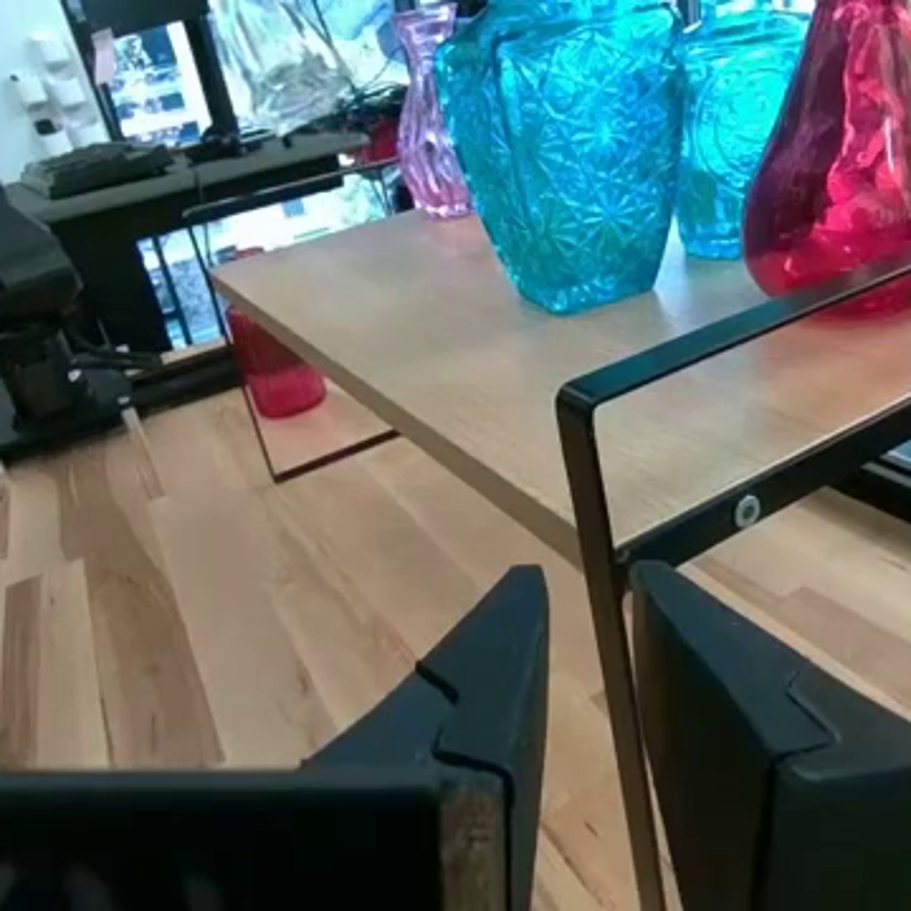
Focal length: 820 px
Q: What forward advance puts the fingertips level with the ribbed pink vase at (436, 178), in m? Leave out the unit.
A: 0.406
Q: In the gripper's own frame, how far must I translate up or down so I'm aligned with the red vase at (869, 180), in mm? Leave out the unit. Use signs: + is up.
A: 47
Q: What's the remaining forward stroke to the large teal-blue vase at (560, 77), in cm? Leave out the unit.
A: 18.5
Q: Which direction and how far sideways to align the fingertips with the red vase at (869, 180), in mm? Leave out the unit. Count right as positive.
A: 88
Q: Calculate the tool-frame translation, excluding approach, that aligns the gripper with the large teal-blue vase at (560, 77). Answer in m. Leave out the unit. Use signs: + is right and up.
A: 0.004, 0.077
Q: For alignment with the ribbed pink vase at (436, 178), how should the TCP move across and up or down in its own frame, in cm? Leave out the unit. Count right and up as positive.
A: -5.6, 3.9
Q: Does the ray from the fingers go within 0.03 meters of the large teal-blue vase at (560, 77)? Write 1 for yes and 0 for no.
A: 0
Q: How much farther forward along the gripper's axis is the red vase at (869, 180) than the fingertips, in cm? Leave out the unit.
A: 14.4
